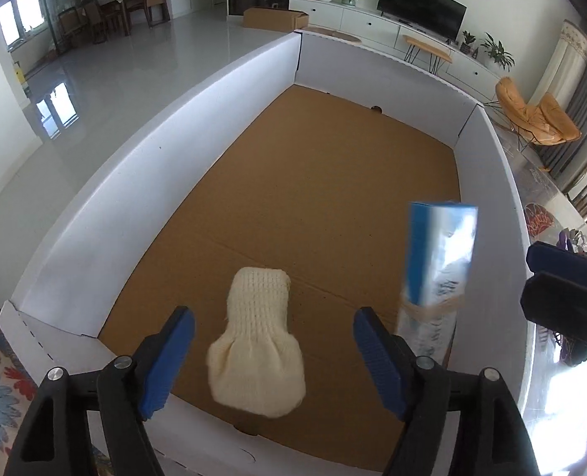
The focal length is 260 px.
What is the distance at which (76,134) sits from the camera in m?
0.305

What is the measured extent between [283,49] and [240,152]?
0.579 ft

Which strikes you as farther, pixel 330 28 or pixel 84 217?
pixel 330 28

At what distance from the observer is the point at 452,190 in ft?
1.014

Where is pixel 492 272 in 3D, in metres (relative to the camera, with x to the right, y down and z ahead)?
(0.188, 0.030, 0.187)

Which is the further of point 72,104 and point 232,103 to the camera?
point 72,104

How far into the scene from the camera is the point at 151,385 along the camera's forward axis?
60 millimetres

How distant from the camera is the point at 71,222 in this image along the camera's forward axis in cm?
12.1

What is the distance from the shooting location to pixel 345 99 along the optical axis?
0.382 metres

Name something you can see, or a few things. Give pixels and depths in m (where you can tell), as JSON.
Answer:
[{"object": "cream knitted pouch", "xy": [256, 344]}, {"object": "carton", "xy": [437, 271]}, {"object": "big white-walled box", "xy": [119, 188], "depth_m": 0.157}]

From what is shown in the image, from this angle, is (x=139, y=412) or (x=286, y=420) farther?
(x=286, y=420)

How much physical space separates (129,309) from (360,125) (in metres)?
0.368

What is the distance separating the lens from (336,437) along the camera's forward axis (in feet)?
0.501

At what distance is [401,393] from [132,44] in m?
1.134

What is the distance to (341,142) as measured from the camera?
32.2cm

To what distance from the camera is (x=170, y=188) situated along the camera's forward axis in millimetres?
218

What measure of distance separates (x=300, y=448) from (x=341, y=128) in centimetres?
36.9

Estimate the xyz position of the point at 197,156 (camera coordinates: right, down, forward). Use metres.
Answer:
(-0.096, -0.084, 0.240)
